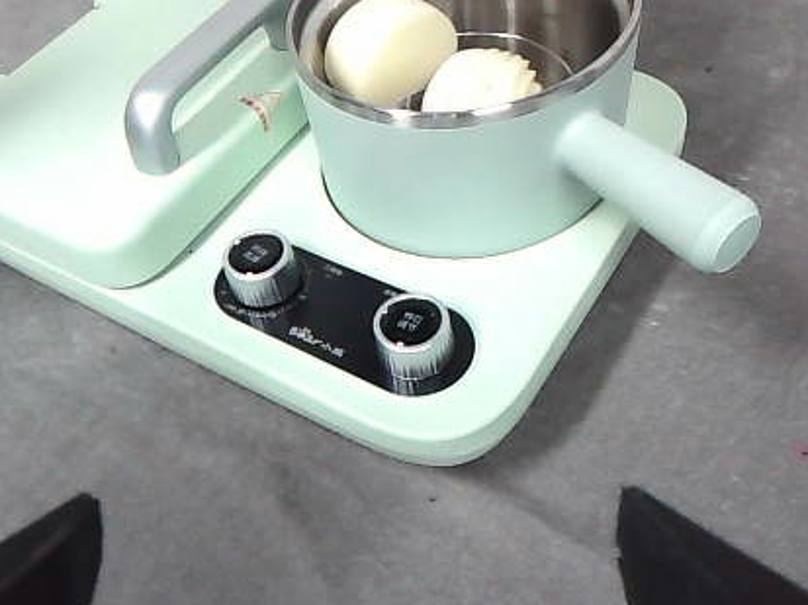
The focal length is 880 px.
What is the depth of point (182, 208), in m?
0.430
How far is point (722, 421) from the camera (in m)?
0.400
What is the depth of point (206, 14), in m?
0.509
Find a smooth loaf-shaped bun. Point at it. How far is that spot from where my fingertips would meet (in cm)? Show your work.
Where the fingertips would meet: pixel (365, 520), depth ≈ 12.3 cm
Smooth loaf-shaped bun: pixel (392, 38), depth ≈ 41.9 cm
Ahead = object depth − fingertip depth = 41.9 − 12.3 = 29.6 cm
Right of the fingertips ≈ 1.5 cm
Down from the fingertips ≈ -15.8 cm
Total distance = √(ahead² + right² + down²) = √(29.6² + 1.5² + (-15.8)²) = 33.6 cm
